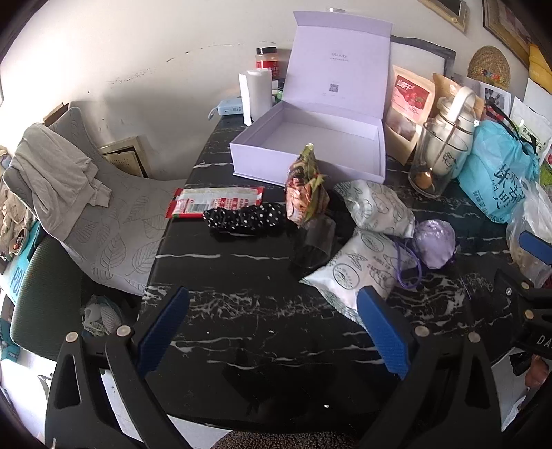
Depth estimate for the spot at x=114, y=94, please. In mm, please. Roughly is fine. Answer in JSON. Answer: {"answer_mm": 530}
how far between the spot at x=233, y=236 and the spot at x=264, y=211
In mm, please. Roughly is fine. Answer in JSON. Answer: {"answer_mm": 56}
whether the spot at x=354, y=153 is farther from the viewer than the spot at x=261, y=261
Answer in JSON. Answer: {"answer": true}
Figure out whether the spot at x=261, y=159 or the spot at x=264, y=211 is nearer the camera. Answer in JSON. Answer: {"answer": "spot at x=264, y=211"}
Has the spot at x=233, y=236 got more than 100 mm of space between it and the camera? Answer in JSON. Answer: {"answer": true}
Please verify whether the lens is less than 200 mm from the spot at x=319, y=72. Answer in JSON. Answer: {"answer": false}
